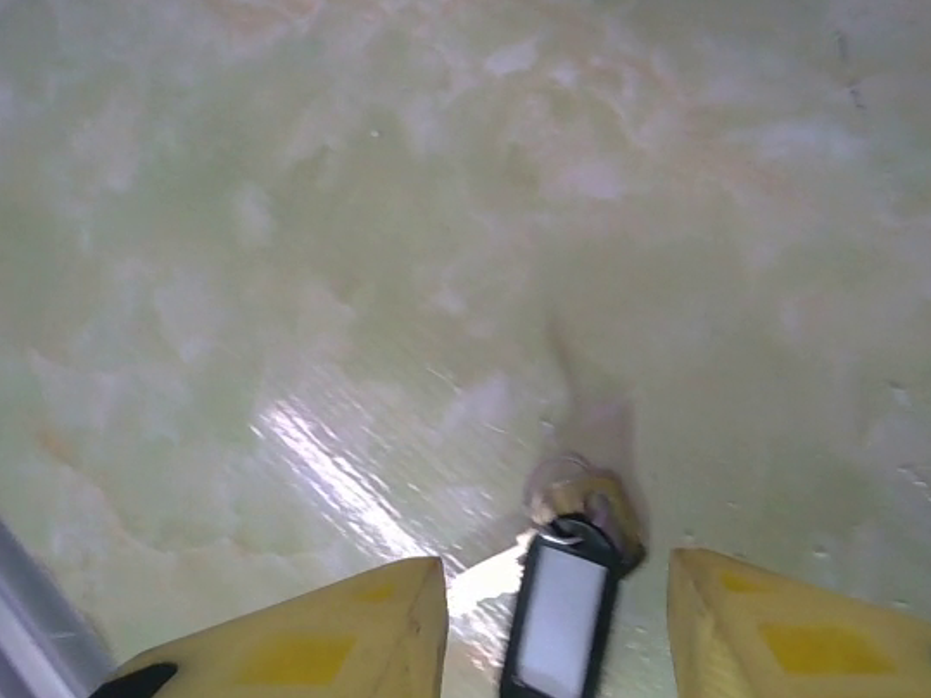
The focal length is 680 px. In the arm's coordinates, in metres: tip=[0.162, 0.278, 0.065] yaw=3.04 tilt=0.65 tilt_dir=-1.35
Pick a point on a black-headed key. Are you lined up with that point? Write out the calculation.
Black-headed key: pixel (560, 633)
Spot straight below the gripper: (612, 536)
Offset right in the image ~ -0.012 m
Offset up in the image ~ -0.020 m
Image right, in the arm's axes = (cos(yaw), sin(yaw)) = (cos(3.04), sin(3.04)) = (-0.995, 0.101)
Image up, in the arm's axes = (-sin(yaw), cos(yaw)) = (-0.101, -0.995)
Move = offset right * image right + offset up * image up = -0.012 * (-0.995, 0.101) + (-0.020) * (-0.101, -0.995) = (0.014, 0.019) m
New position = tip + move = (0.162, 0.278) + (0.014, 0.019) = (0.176, 0.297) m
Length of the move = sqrt(0.014**2 + 0.019**2) = 0.024 m
Lined up (within 0.02 m)? 0.024 >= 0.02, so no
